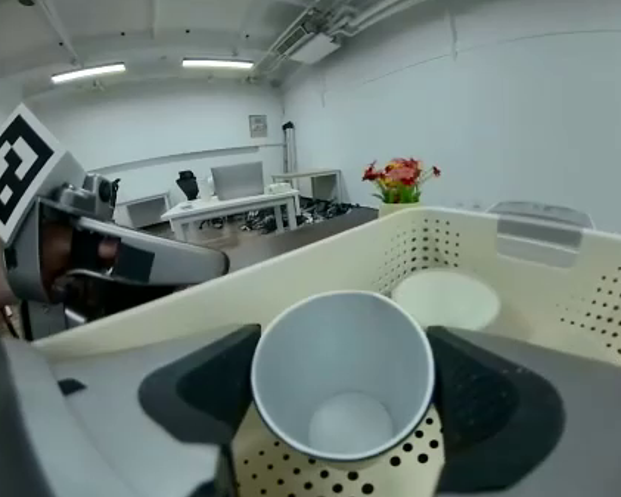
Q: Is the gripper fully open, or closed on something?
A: The gripper is closed on a cup.
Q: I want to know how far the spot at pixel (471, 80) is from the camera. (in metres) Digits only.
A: 1.58
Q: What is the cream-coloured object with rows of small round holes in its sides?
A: It is a plastic basket.
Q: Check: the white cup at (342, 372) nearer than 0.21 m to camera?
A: yes
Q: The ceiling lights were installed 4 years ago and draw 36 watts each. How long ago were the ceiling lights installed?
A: The ceiling lights were installed 4 years ago.
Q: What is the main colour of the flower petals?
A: Red
